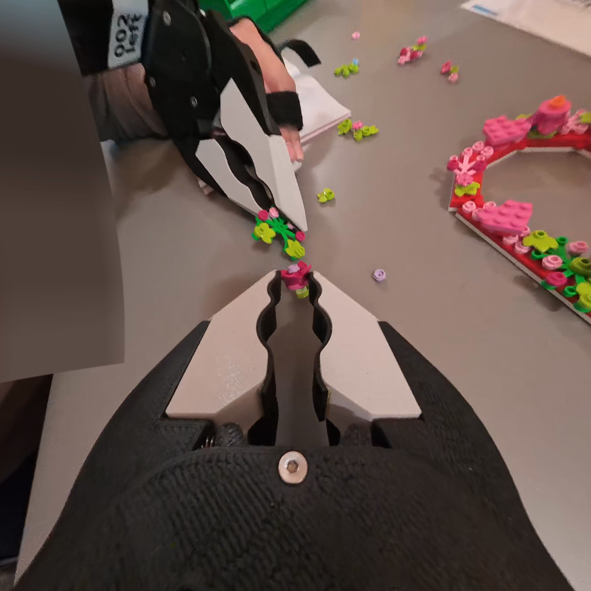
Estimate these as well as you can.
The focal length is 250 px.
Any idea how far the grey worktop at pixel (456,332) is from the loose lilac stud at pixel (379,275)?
0.055 m
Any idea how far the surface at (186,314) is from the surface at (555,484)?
0.225 m
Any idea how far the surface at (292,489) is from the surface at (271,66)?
0.232 m
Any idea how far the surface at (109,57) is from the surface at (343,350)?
0.215 m
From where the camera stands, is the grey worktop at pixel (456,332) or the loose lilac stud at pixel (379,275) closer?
The grey worktop
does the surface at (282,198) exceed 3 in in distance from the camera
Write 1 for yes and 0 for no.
1
